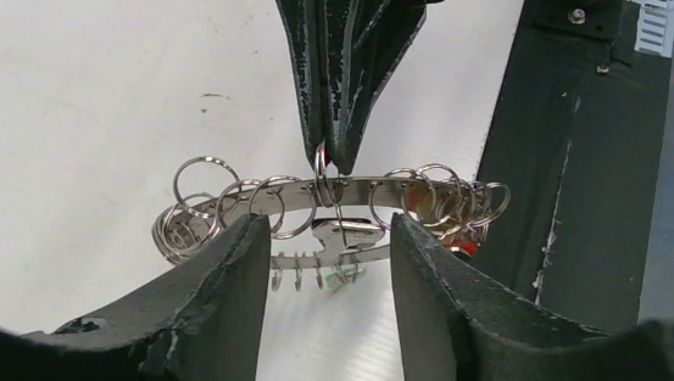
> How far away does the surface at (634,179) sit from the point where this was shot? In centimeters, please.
39.6 cm
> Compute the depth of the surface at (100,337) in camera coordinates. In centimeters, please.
6.5 cm
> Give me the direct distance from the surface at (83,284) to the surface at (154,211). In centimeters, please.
7.1 cm
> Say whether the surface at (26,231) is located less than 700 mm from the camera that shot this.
yep
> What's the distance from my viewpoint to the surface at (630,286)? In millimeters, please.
366 mm
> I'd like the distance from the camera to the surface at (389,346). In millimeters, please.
358 mm
